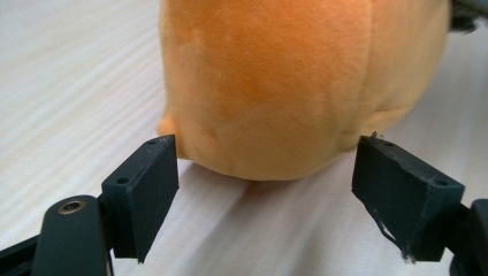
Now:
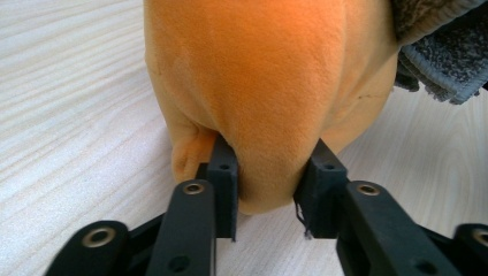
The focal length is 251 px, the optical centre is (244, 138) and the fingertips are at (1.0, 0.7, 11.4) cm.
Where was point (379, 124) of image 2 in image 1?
[441, 81]
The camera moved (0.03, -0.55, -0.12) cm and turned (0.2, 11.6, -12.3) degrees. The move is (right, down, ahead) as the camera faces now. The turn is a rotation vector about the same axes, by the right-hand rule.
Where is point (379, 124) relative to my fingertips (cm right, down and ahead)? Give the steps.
Match in image 1: (441, 81)
Lens distortion: small
Corrected for the turn = (441, 81) rotated by (-0.2, -11.6, 12.3) degrees = (376, 122)
Disparity in x = 376 - 379 = -3 px, too small to triangulate
Depth by eye ~ 22.0 cm
Right of the camera = (x - centre x) * depth / focal length = (379 - 244) * 22.0 / 251 = 11.8 cm
Down from the camera = (y - centre y) * depth / focal length = (124 - 138) * 22.0 / 251 = -1.2 cm
Offset = (right, down, depth) - fingertips = (11.8, -1.2, 22.0) - (1.0, 0.7, 11.4) = (10.8, -1.9, 10.6) cm
Between the fingers? no
